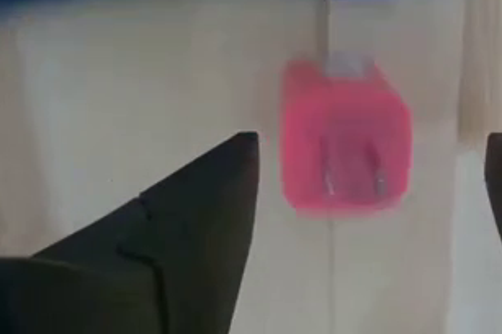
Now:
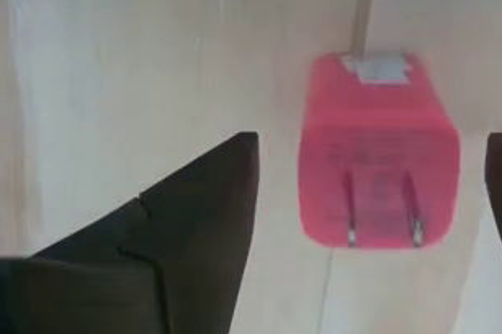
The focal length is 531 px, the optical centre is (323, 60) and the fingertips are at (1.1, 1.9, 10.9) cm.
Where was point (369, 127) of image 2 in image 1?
[336, 109]
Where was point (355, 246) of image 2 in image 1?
[332, 208]
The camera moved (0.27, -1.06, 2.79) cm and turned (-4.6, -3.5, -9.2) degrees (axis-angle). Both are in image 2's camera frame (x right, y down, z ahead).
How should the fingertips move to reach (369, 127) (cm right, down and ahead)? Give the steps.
In image 1: (336, 109)
Lens distortion: small
With the camera's turn undone = (336, 109) rotated by (4.6, 3.5, 9.2) degrees = (364, 71)
Shift in y = 71 - 127 = -56 px
Pixels from centre = 71 - 60 = 11 px
Depth = (focal length * move down - pixels from centre * move ahead) / shift = (531 * (-1.06) - 11 * 2.79) / (-56) = (-562.86 - 30.69) / (-56) = -593.55 / (-56) = 10.6 cm
Right of the camera = (x - centre x) * depth / focal length = (369 - 323) * 10.6 / 531 = 0.9 cm
Down from the camera = (y - centre y) * depth / focal length = (127 - 60) * 10.6 / 531 = 1.3 cm
Offset = (right, down, depth) - fingertips = (0.9, 1.3, 10.6) - (1.1, 1.9, 10.9) = (-0.2, -0.6, -0.3) cm
Would closing now pinch that exact spot? yes
